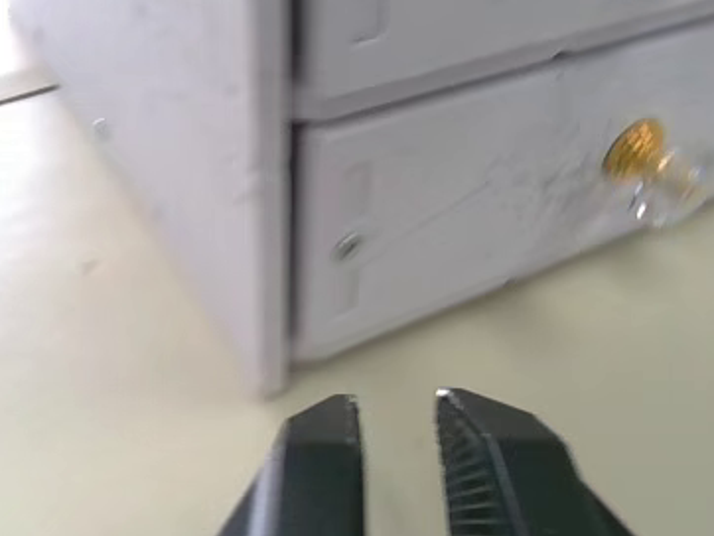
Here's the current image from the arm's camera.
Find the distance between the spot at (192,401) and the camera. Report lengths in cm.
15.8 cm
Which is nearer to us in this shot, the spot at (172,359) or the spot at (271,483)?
the spot at (271,483)
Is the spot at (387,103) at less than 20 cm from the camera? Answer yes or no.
yes
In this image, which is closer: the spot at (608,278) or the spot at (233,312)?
the spot at (233,312)
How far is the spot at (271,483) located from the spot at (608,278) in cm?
13.8 cm
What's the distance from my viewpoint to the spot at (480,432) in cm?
7.9 cm
